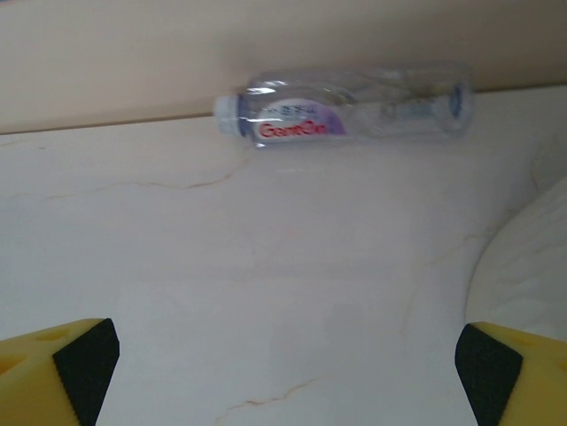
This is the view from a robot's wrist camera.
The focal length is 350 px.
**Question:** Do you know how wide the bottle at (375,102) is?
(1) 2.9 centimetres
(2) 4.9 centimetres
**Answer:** (2) 4.9 centimetres

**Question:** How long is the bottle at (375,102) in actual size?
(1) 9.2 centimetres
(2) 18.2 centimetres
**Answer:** (2) 18.2 centimetres

